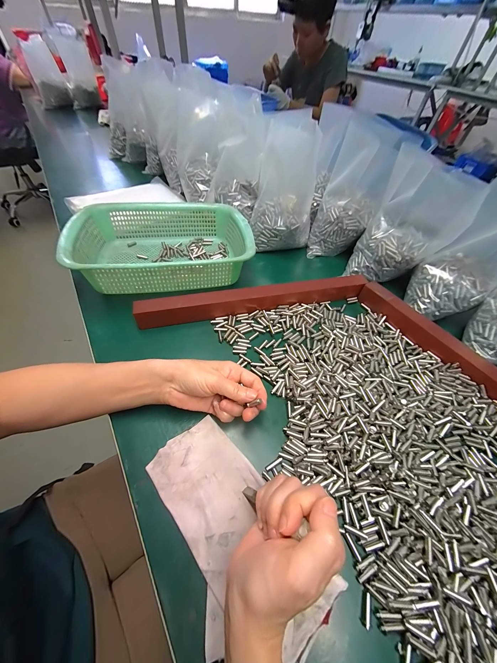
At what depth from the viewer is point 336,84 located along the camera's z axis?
111.3cm

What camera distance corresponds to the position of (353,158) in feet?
1.366

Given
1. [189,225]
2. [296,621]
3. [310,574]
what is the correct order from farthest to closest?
[189,225] → [296,621] → [310,574]

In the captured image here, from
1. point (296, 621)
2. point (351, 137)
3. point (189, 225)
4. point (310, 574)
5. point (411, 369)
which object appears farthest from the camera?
point (189, 225)

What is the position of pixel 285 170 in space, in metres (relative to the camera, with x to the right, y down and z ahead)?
(0.076, -0.330, 0.478)

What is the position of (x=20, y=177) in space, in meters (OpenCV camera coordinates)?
(-1.701, -1.144, 1.736)

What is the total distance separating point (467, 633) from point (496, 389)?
10.16 inches

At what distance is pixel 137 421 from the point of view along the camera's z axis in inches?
11.07

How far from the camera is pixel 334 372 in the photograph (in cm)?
33.0

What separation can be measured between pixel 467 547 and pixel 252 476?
0.204 meters

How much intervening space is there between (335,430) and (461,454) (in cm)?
15.2

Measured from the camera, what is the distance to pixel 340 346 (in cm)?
36.6

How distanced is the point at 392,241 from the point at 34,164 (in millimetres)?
2465

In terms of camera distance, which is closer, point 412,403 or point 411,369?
point 412,403

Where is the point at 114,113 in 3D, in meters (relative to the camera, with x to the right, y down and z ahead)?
(-0.424, -0.692, 0.739)

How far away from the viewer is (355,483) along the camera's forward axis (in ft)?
0.812

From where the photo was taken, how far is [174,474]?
0.811 feet

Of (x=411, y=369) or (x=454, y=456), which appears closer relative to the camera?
(x=454, y=456)

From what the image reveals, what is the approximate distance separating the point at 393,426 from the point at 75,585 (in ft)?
1.434

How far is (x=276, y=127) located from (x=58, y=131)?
1.493 meters

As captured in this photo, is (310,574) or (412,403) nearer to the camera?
(310,574)

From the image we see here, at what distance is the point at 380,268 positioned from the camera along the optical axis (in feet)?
1.448

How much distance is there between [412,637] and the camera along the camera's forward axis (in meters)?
0.182
